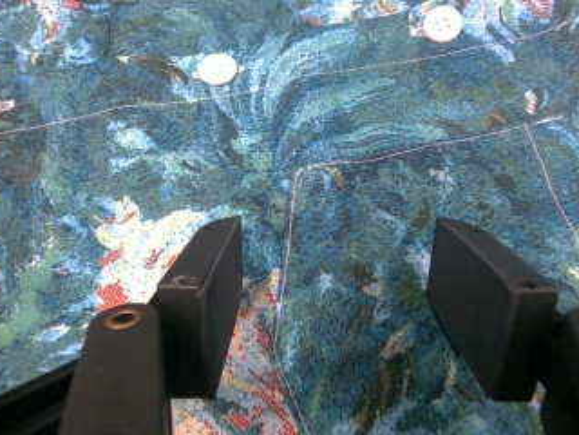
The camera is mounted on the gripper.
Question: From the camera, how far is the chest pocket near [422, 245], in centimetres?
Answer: Approx. 11.2 centimetres.

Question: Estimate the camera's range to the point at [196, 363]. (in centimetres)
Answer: Approx. 6.9 centimetres.

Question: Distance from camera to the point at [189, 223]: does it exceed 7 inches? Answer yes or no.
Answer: No.

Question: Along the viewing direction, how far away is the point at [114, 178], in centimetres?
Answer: Approx. 12.2 centimetres.

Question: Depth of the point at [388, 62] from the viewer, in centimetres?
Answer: Approx. 13.3 centimetres.

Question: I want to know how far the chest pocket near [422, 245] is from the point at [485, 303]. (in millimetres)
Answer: Approx. 42 millimetres.

